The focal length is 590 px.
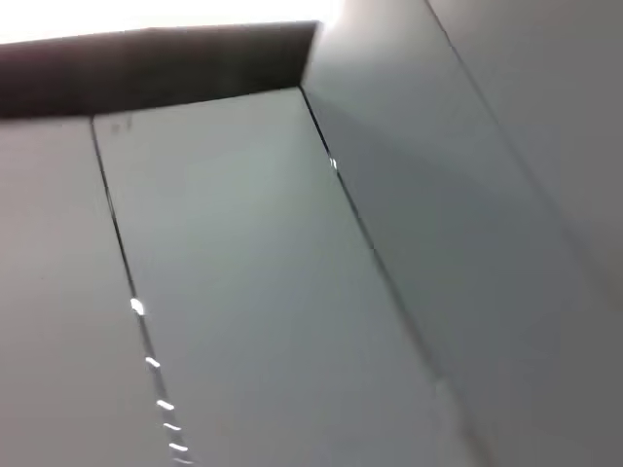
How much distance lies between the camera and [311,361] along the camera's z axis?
93.8 centimetres

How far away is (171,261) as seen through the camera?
0.96 meters

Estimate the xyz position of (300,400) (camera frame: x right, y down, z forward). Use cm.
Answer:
(-2.7, 25.3, 90.2)

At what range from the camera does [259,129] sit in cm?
113.5

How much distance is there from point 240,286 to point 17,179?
395 mm

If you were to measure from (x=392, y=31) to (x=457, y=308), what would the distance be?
0.43 meters

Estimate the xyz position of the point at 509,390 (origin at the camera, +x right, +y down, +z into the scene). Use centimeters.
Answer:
(24.4, 19.9, 75.7)

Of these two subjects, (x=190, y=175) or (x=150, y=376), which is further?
(x=190, y=175)

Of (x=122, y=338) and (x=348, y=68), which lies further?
(x=348, y=68)

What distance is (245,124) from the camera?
1.13m

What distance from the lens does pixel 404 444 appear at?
90.9 centimetres

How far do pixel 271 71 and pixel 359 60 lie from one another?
1.05m

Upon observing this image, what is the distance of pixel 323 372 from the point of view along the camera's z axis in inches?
36.74

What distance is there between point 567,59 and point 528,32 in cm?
6.6

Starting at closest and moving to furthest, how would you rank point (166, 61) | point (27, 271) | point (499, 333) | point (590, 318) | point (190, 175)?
1. point (590, 318)
2. point (499, 333)
3. point (27, 271)
4. point (190, 175)
5. point (166, 61)

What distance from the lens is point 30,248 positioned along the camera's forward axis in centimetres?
90.4

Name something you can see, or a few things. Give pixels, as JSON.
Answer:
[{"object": "dark band", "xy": [157, 69]}]

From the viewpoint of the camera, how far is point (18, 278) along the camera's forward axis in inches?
34.56
